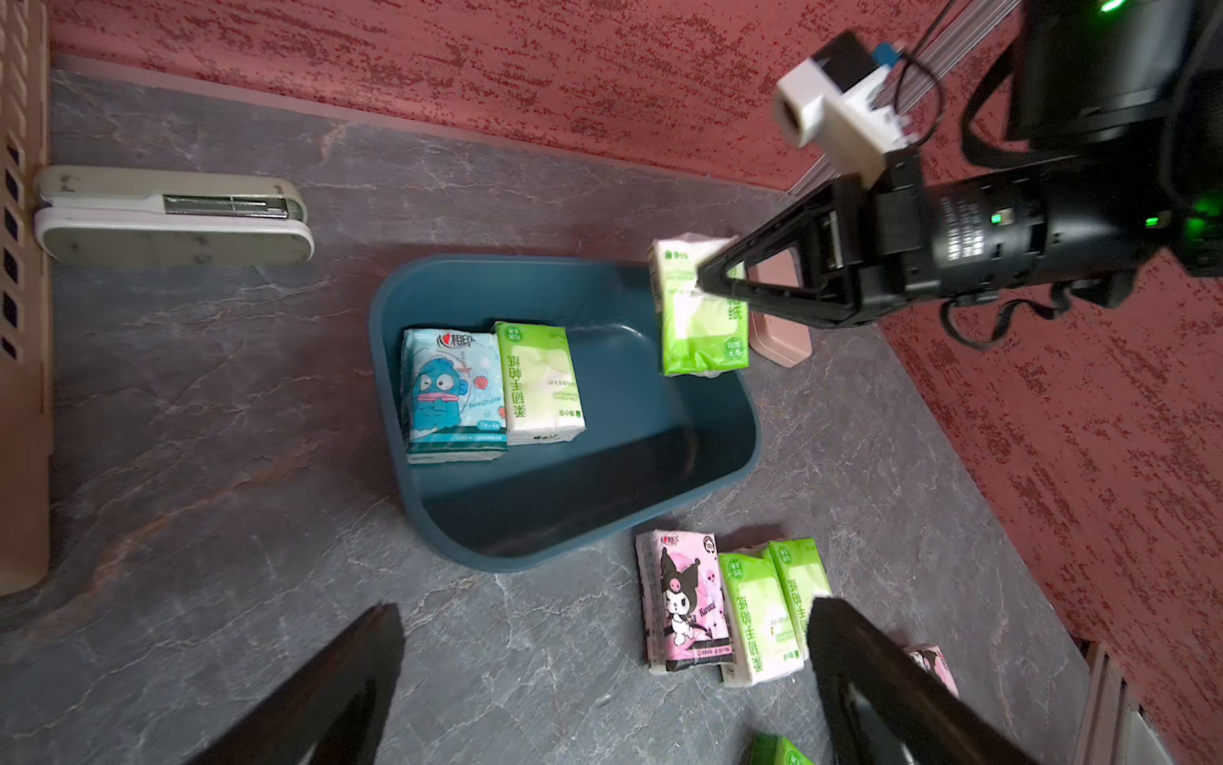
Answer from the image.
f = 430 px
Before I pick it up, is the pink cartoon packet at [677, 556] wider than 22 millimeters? Yep
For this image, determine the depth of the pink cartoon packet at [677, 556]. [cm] 27.4 centimeters
